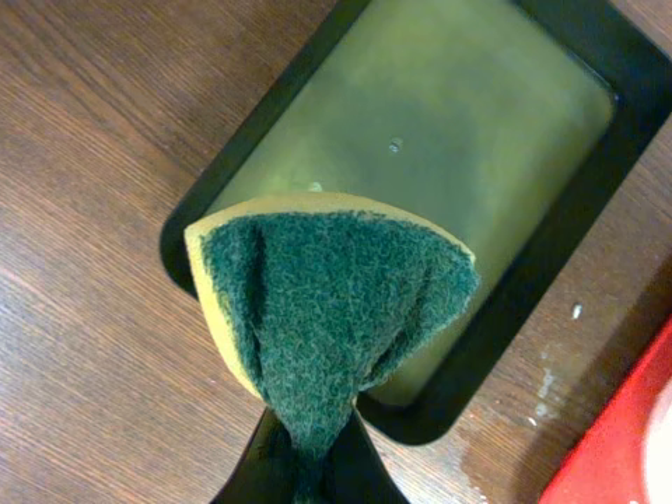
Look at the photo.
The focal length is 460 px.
Please report the distance between the lens and the sponge @ <328, 300>.

7.3 cm

Which has the larger depth value, point <72, 184> or point <475, 66>?

Point <475, 66>

Any idea how far the sponge @ <328, 300> is from point <385, 95>?

23.6 cm

At what distance from the camera does point <81, 333> appear?

25.4 cm

Please estimate how far point <587, 368> lies from point <524, 408>.

5.2 cm

camera to point <198, 25> distance pls

26.5 cm

Give the depth of point <587, 368> relative to the camera.

31.2 cm

What's the z-distance of point <524, 408> from the camera?

30.4 cm

